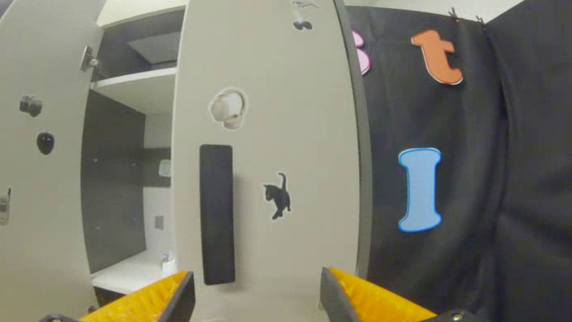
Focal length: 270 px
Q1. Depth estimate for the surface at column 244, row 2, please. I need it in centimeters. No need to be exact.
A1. 30

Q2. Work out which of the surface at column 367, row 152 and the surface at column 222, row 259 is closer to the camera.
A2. surface at column 222, row 259

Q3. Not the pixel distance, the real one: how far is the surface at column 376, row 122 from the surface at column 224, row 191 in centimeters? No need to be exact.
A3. 70

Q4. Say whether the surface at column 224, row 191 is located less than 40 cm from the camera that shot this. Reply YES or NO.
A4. YES

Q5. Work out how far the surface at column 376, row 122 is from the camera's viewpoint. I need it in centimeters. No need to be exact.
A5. 82

